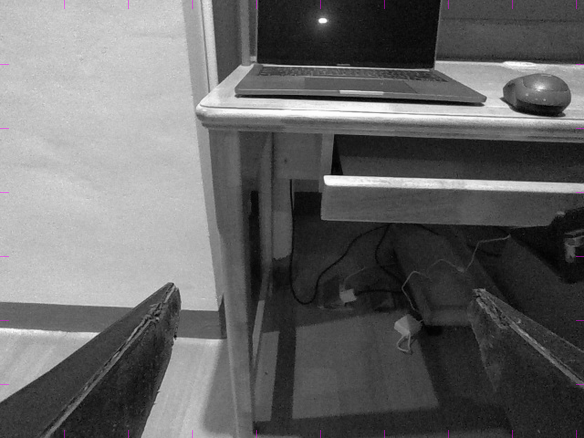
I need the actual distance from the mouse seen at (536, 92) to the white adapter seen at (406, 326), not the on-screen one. 31.1 inches
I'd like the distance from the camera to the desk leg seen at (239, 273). 21.1 inches
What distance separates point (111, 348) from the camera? 2.8 inches
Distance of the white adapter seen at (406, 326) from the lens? 41.6 inches
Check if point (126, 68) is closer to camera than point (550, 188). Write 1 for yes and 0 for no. 0
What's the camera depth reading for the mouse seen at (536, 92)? 16.0 inches
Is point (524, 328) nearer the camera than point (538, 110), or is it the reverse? point (524, 328)
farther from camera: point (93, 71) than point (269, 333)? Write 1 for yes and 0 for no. 0
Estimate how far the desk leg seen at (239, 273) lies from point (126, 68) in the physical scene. 17.6 inches
